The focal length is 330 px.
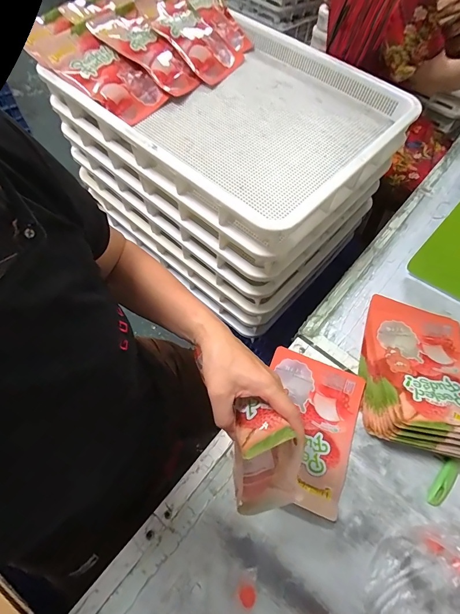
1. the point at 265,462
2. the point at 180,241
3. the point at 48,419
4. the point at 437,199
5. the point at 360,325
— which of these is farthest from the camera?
the point at 437,199

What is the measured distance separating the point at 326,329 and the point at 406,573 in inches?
14.47

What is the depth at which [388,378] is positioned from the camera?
0.537 metres

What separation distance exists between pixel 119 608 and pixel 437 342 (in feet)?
2.008

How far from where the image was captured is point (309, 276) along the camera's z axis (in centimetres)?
80.4

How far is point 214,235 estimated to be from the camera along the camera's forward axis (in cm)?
61.7

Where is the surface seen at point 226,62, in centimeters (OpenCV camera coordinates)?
(-0.8, -54.0, 73.3)

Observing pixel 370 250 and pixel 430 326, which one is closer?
pixel 430 326

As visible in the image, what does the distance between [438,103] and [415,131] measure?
0.550 ft

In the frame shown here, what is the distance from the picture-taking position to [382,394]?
0.515 meters

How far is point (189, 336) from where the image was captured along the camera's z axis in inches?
16.29

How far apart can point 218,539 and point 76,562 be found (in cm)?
21.1

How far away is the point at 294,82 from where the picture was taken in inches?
29.07

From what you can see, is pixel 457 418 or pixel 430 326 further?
pixel 430 326

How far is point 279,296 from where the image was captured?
75.2cm

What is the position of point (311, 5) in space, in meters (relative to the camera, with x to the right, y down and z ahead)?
(0.408, -1.505, 1.656)

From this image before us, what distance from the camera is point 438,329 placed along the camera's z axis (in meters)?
0.598

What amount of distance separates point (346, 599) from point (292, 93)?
2.885ft

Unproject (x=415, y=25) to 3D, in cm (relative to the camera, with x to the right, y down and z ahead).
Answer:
(40.6, -61.6, 72.7)

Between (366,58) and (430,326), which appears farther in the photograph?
(366,58)

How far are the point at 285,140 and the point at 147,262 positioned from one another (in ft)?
1.293

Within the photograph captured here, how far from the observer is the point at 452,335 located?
595 mm

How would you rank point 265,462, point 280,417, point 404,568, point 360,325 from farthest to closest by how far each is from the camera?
point 360,325, point 404,568, point 265,462, point 280,417
